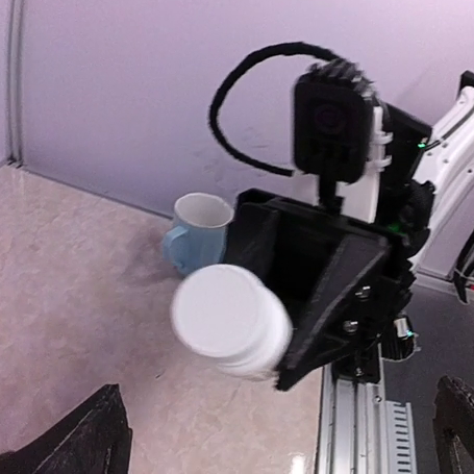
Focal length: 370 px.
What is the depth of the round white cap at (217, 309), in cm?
10.9
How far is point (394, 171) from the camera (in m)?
0.265
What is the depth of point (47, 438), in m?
0.062
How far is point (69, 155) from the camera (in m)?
0.696
